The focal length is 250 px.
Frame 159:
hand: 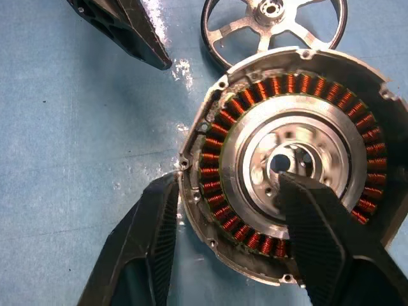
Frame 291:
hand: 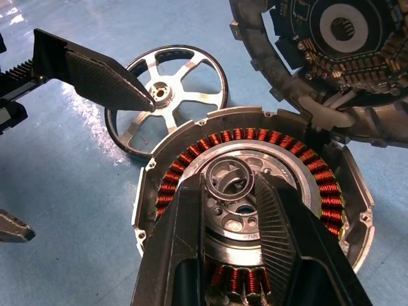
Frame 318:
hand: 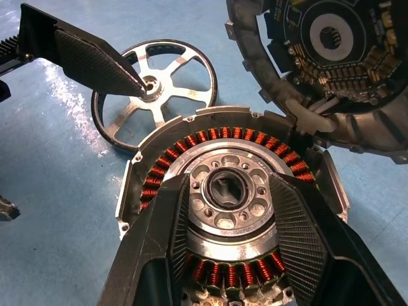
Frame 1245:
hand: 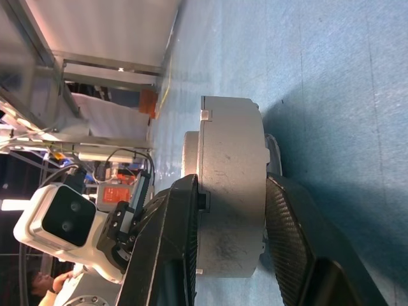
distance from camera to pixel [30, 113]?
The z-distance from the camera to pixel [30, 113] is 81.2 centimetres.
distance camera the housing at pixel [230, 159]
In this image, the depth of the housing at pixel [230, 159] is roughly 9.4 centimetres.
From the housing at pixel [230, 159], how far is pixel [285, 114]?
Measured point to point, the housing at pixel [230, 159] and pixel [285, 114] are 6.0 centimetres apart.
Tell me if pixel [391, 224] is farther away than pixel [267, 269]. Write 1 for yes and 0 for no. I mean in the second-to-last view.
1
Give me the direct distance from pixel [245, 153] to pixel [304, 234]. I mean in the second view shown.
The segment joining pixel [245, 153] and pixel [304, 234] has a length of 5.8 centimetres.
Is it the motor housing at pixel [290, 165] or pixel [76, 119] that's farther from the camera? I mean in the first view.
Between the motor housing at pixel [290, 165] and pixel [76, 119], the greater distance from the camera belongs to pixel [76, 119].
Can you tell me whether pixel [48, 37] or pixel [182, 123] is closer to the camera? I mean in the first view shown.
Of pixel [48, 37] and pixel [182, 123], the camera is closer to pixel [182, 123].
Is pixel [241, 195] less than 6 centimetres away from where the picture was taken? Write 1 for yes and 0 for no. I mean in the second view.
0
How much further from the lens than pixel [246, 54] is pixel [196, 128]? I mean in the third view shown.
The difference in camera distance, pixel [196, 128] minus pixel [246, 54], is 2.2 centimetres.
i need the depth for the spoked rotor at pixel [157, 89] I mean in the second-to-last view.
The depth of the spoked rotor at pixel [157, 89] is 15.4 centimetres.
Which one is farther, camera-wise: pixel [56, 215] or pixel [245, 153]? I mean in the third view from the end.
Of pixel [56, 215] and pixel [245, 153], the camera is farther from pixel [56, 215].
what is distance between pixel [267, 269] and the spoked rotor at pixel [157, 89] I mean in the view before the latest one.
From pixel [267, 269] to the spoked rotor at pixel [157, 89] it is 11.6 centimetres.
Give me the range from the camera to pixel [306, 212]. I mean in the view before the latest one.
The camera is separated from pixel [306, 212] by 6.8 centimetres.
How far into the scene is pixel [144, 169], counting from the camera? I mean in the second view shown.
Looking through the camera, pixel [144, 169] is about 11.6 centimetres away.
